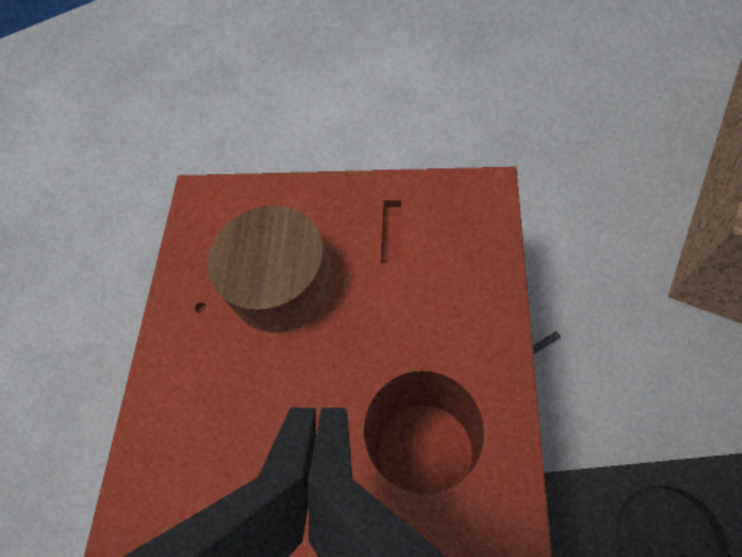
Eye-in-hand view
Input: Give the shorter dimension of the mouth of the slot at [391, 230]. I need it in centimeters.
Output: approx. 0.7 cm
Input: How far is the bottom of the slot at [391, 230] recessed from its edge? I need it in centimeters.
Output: approx. 0.5 cm
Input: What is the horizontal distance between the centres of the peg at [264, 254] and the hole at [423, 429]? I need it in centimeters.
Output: approx. 7.3 cm
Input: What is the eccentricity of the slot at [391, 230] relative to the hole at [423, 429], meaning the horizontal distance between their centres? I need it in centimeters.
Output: approx. 7.4 cm
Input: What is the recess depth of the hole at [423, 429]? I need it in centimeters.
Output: approx. 5.3 cm
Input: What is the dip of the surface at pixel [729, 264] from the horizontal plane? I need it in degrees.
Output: approx. 90°
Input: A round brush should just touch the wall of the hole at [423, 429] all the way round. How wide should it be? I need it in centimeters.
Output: approx. 3.8 cm
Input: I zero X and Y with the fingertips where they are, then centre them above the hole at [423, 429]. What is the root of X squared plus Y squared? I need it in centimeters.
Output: approx. 2.5 cm
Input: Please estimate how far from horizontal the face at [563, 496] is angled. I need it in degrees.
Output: approx. 0°
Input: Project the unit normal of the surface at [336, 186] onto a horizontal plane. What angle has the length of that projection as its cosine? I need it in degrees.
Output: approx. 90°
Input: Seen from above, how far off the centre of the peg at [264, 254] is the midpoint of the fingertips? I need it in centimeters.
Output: approx. 6.8 cm
